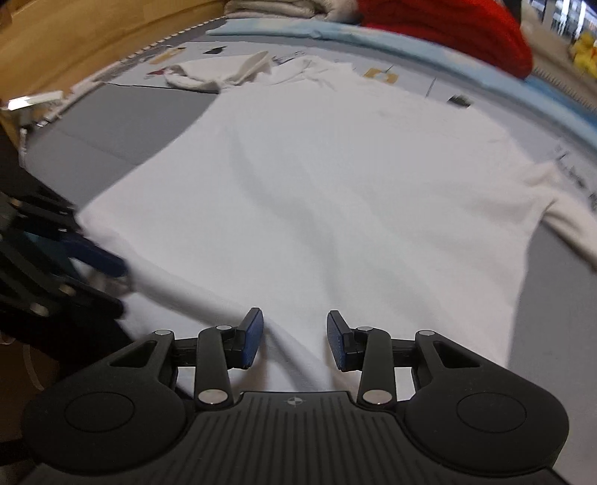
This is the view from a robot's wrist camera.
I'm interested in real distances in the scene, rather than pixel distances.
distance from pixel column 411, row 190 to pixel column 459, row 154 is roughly 14.1 centimeters
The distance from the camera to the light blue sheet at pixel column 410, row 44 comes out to 59.0 centimeters.
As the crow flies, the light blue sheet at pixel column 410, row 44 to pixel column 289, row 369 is 85.4 centimeters.
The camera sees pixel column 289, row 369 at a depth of 16.0 centimeters.
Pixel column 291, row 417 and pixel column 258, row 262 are 18.5 centimeters apart.
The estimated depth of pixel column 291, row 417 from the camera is 5.2 centimeters.
